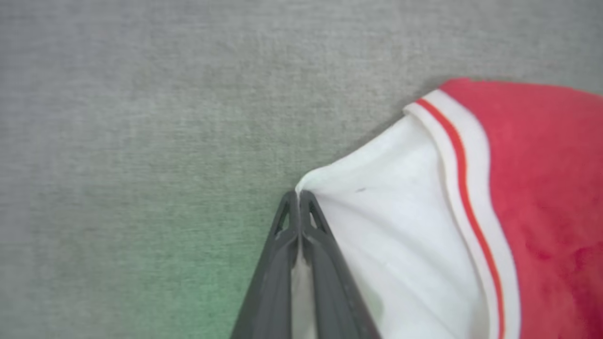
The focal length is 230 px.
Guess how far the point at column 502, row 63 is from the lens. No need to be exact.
approx. 104 mm
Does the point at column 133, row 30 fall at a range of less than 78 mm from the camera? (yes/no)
no
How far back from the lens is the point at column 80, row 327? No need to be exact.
approx. 99 mm
